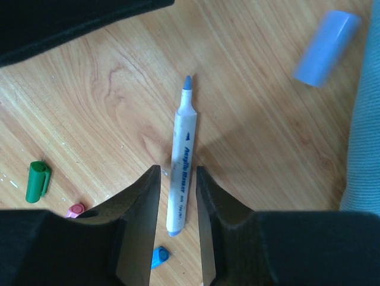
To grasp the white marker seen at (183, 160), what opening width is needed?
1.3 centimeters
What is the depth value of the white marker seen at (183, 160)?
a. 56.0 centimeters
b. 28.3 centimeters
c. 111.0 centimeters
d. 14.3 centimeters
d
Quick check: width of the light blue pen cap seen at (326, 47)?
1.6 centimeters
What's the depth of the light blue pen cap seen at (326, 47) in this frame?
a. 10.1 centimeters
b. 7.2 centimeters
a
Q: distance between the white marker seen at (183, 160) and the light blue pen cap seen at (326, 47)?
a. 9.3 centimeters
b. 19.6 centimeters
a
